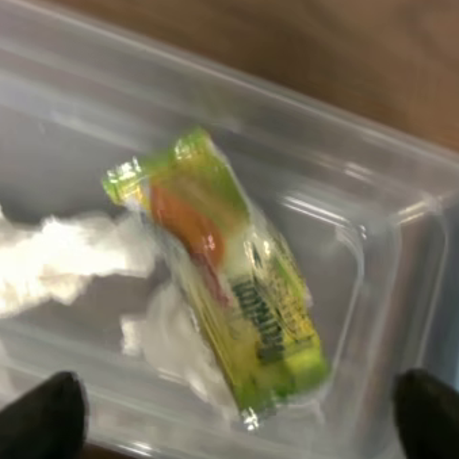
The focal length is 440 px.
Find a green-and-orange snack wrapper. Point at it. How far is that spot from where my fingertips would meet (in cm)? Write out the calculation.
Where the fingertips would meet: pixel (231, 393), depth ~ 9.5 cm
Green-and-orange snack wrapper: pixel (234, 270), depth ~ 19.7 cm
Forward = object depth - fingertip depth = 19.7 - 9.5 = 10.2 cm
Right of the fingertips ~ 0.0 cm
Down from the fingertips ~ -1.9 cm
Total distance = sqrt(forward**2 + right**2 + down**2) = sqrt(10.2**2 + 0.0**2 + (-1.9)**2) = 10.4 cm
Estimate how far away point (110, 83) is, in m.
0.212
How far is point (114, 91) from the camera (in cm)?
22.1
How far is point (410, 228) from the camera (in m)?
0.258
